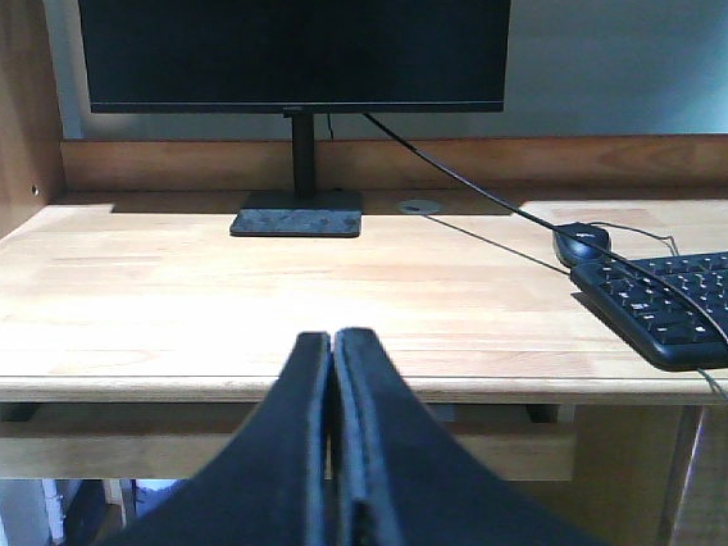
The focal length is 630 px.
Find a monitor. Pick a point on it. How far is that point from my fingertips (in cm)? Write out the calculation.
Where the fingertips would meet: at (338, 377), depth ≈ 12.0 cm
Monitor: at (291, 16), depth ≈ 79.1 cm
Forward = object depth - fingertip depth = 79.1 - 12.0 = 67.1 cm
Right of the fingertips ≈ -5.7 cm
Down from the fingertips ≈ -28.3 cm
Distance = √(forward² + right² + down²) = √(67.1² + (-5.7)² + (-28.3)²) = 73.0 cm
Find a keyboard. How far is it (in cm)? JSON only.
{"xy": [681, 308], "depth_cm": 57.5}
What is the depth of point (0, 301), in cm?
66.1
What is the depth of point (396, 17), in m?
0.787
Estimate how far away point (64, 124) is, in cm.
101.3
